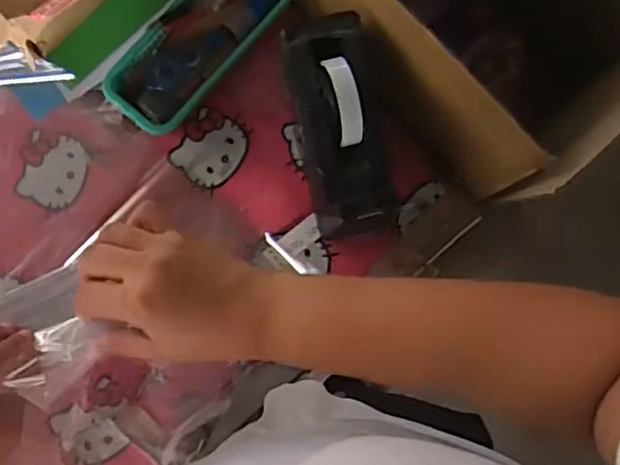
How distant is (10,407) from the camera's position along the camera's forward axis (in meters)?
0.372

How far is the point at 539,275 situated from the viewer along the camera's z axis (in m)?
1.477

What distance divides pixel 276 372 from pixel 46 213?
28.7 centimetres

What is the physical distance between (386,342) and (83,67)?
467 mm

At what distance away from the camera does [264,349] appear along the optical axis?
1.260ft

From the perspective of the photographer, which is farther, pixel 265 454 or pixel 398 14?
pixel 398 14

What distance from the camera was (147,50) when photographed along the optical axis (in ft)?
1.969

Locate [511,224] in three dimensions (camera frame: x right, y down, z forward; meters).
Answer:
(0.472, -0.022, 1.506)

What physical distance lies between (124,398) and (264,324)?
289 mm

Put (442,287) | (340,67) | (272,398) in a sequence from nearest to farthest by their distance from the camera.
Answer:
1. (442,287)
2. (272,398)
3. (340,67)

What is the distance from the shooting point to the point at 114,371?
0.596m

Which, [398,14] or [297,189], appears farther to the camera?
[297,189]

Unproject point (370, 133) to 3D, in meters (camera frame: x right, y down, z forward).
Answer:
(0.057, -0.097, 0.599)

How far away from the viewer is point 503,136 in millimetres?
568

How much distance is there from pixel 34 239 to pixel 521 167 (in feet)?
1.574

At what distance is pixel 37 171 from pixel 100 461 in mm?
299

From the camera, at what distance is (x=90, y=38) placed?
63.3cm

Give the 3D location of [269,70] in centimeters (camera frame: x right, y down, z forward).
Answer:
(-4.6, -17.5, 64.5)

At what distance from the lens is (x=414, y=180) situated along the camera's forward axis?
645 mm

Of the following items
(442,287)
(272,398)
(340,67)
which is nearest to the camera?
(442,287)

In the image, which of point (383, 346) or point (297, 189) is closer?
point (383, 346)

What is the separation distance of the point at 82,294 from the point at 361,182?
29.1cm

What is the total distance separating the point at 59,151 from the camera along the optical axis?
612 mm
